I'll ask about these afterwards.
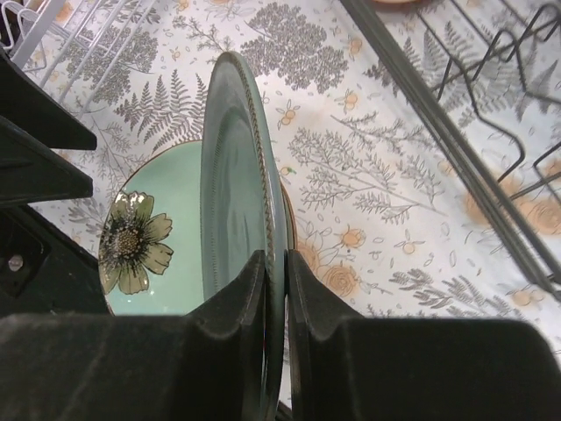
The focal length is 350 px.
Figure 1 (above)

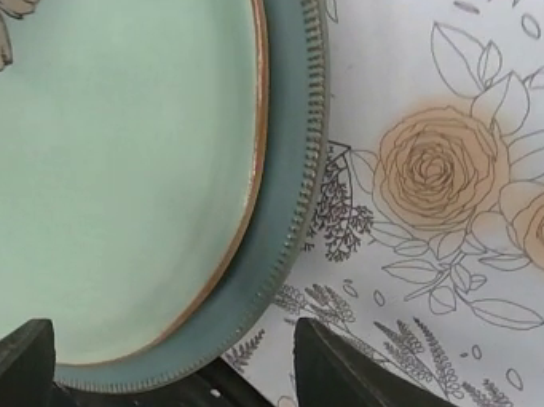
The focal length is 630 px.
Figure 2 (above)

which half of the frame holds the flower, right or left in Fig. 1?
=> Left.
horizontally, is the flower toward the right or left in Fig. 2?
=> Right.
